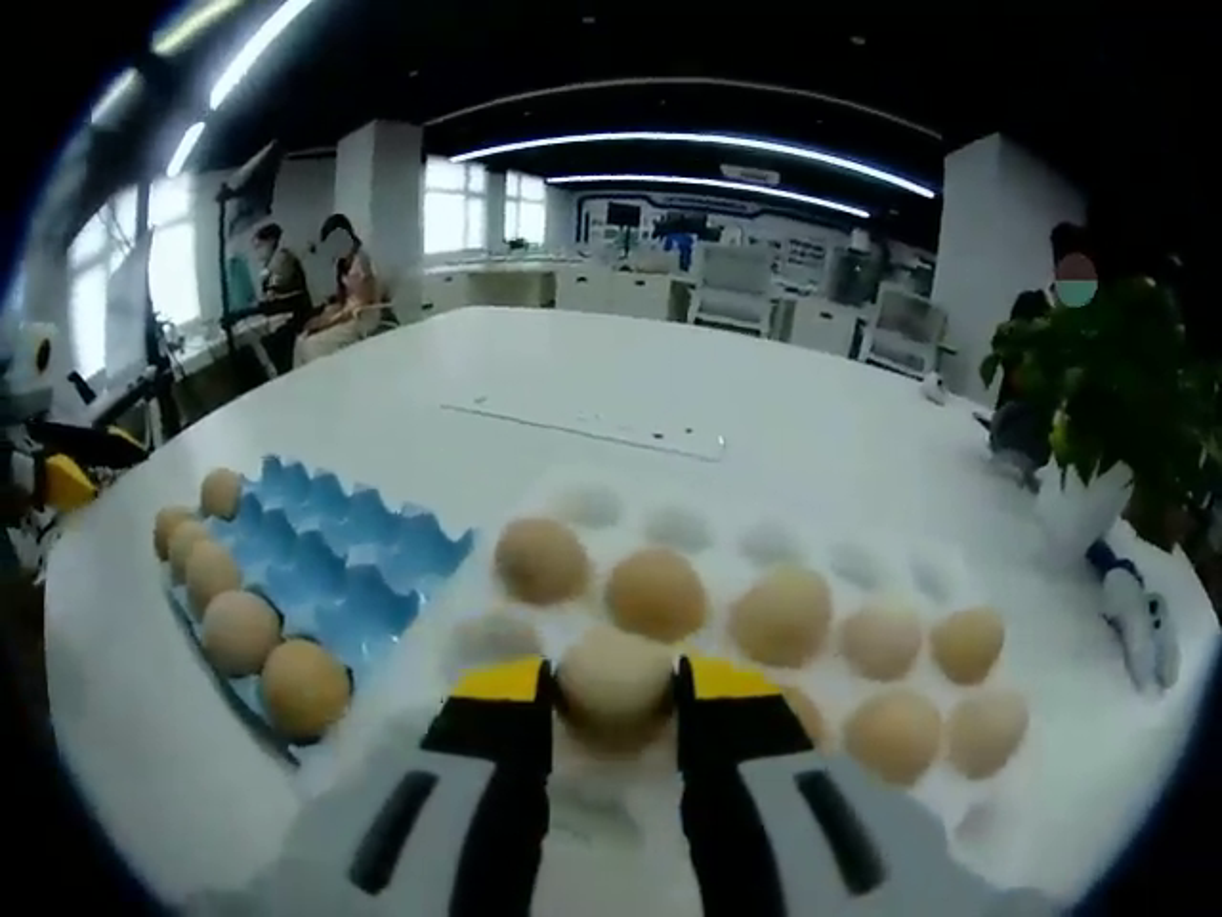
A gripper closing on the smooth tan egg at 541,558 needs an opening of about 4.1cm.
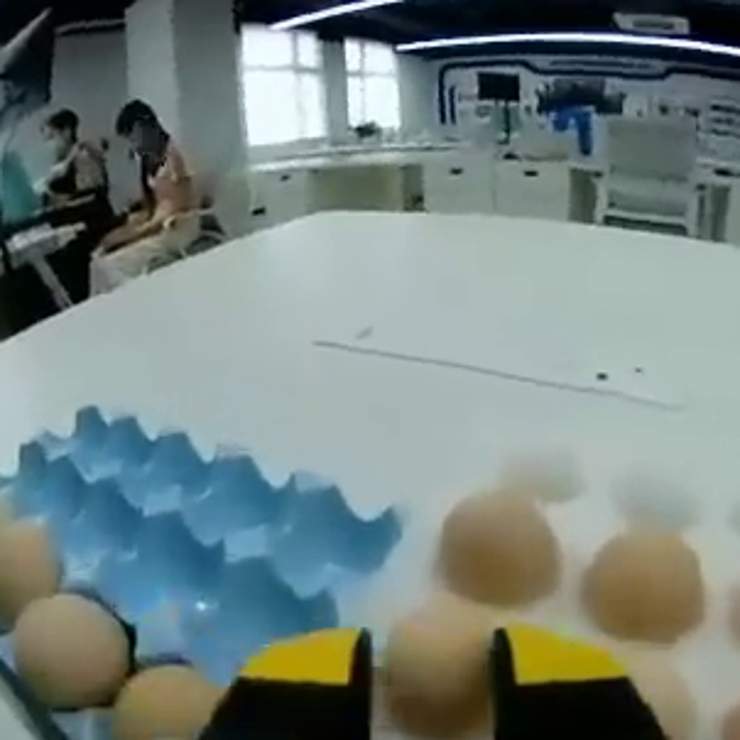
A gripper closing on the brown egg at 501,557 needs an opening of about 3.9cm.
